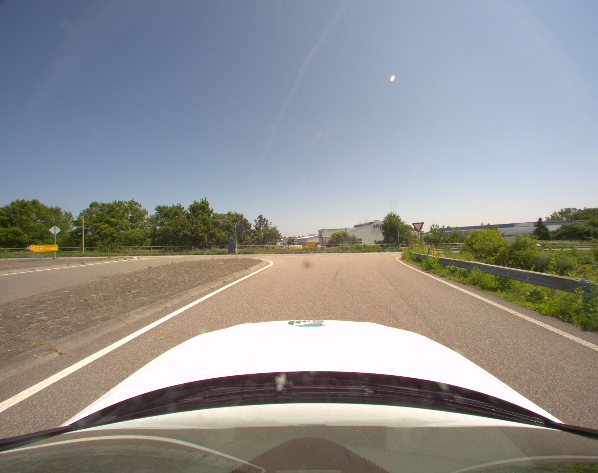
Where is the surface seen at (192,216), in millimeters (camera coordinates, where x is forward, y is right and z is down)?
(35126, -17400, -2857)

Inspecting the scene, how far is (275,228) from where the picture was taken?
40.9 meters

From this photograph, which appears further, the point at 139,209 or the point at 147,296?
the point at 139,209

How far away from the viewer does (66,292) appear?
19.3 feet

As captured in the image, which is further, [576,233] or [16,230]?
[576,233]

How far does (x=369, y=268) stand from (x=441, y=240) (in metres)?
39.7

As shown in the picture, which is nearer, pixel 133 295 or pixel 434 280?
pixel 133 295

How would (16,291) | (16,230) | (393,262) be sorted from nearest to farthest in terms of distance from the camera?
(16,291)
(393,262)
(16,230)

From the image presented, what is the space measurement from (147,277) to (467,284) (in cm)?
1115

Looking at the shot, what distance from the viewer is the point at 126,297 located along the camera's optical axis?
547 centimetres

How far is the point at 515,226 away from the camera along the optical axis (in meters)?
74.7

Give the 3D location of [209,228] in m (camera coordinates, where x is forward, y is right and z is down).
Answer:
(37.21, -15.63, -1.18)

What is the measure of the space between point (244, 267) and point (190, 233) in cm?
2713

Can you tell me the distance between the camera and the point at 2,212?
112 ft

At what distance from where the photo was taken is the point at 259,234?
3796 cm

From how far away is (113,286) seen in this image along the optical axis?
6.63 meters

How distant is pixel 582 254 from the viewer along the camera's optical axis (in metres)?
24.2

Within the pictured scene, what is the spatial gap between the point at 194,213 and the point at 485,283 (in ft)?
131

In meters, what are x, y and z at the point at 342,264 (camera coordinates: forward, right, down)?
(13.12, 2.31, 1.70)

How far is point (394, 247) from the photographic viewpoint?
39.9 m

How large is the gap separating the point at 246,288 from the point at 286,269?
4.71 metres

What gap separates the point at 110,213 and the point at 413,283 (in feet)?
156

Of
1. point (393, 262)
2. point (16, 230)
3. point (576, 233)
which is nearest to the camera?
point (393, 262)
